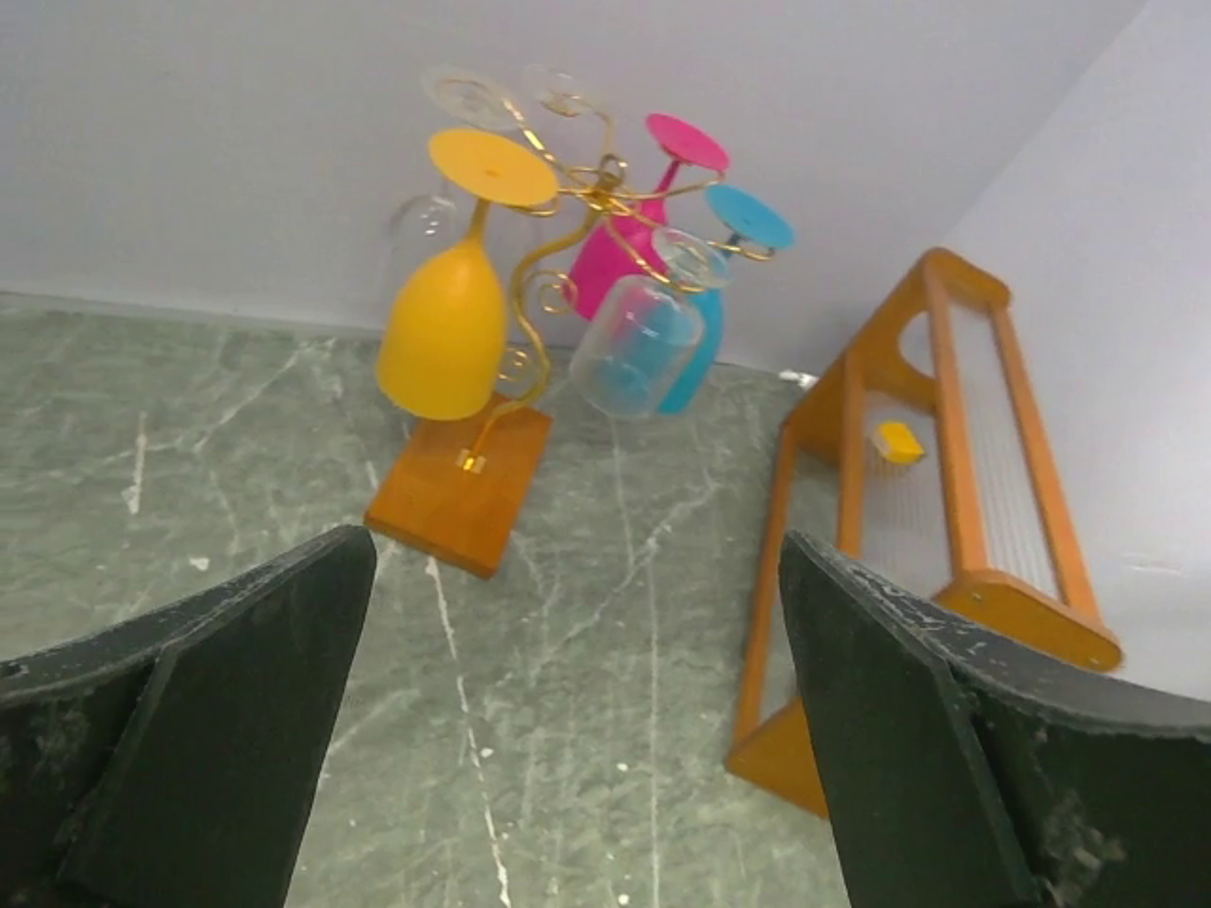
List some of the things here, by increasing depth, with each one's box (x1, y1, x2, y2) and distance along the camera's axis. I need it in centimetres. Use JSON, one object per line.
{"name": "yellow wine glass", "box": [377, 129, 558, 420], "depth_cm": 46.5}
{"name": "clear wine glass", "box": [570, 229, 728, 418], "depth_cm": 46.7}
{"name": "clear wine glass", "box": [422, 64, 520, 132], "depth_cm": 47.6}
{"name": "wooden rack", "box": [727, 250, 1122, 815], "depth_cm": 48.0}
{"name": "clear wine glass", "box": [378, 180, 458, 310], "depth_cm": 52.8}
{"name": "clear wine glass", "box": [520, 64, 604, 117], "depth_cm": 57.1}
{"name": "pink wine glass", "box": [570, 114, 730, 320], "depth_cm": 63.4}
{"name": "wine glass holder", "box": [365, 66, 780, 577], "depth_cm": 67.6}
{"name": "small yellow block", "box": [870, 422, 925, 465], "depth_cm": 75.2}

